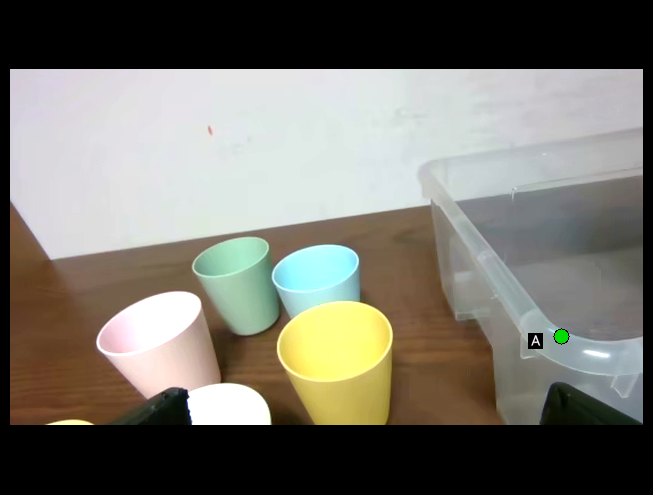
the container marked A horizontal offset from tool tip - 8.6cm right
